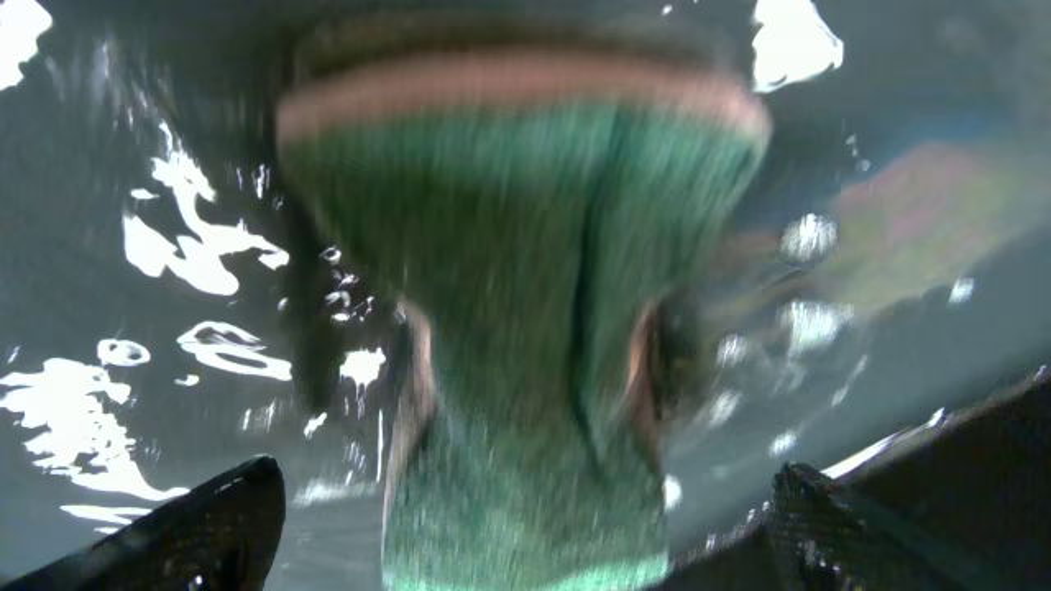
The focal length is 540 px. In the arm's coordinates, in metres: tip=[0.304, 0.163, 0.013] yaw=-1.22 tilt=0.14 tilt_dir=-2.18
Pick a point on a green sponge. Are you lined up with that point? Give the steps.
Green sponge: pixel (526, 330)
Spot straight below the gripper: (522, 486)
Error right in the picture ~ 0.002 m
Error up in the picture ~ 0.033 m
Picture right, in the arm's axes = (cos(yaw), sin(yaw)) = (cos(-1.22), sin(-1.22)) = (0.344, -0.939)
Picture up, in the arm's axes = (-sin(yaw), cos(yaw)) = (0.939, 0.344)
Move = error right * picture right + error up * picture up = 0.002 * (0.344, -0.939) + 0.033 * (0.939, 0.344) = (0.032, 0.009) m
Target = tip + move = (0.304, 0.163) + (0.032, 0.009) = (0.336, 0.172) m
Distance to move = sqrt(0.032**2 + 0.009**2) = 0.033 m
Lined up (within 0.02 m)? 0.033 >= 0.02, so no
